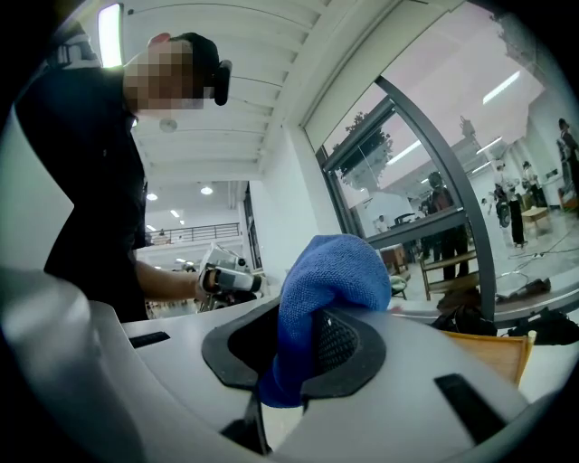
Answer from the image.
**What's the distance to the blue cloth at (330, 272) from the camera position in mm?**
75 mm

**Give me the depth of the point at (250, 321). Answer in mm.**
66 mm

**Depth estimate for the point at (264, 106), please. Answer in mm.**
1370 mm

